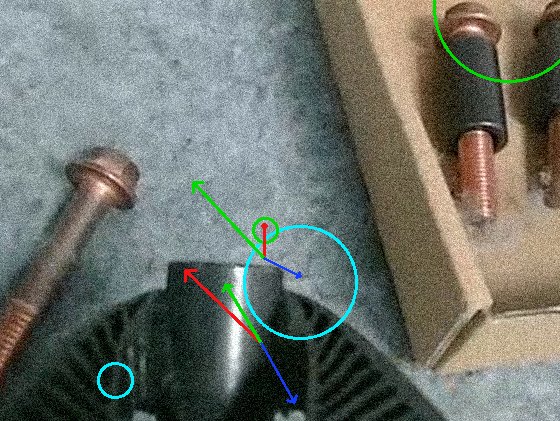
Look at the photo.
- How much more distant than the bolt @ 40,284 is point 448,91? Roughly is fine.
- around 5 cm
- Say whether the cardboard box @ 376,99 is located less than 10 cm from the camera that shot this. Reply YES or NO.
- NO
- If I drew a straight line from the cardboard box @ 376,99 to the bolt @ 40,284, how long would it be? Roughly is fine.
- around 10 cm
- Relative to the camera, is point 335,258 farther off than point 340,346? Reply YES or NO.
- YES
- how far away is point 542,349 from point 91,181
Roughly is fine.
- around 12 cm
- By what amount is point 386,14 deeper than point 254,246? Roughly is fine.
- around 5 cm
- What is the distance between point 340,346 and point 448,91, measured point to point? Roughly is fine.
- around 14 cm
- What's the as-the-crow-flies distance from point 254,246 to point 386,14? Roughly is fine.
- around 10 cm
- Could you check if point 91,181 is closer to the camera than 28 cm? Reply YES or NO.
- YES
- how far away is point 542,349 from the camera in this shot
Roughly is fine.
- around 18 cm
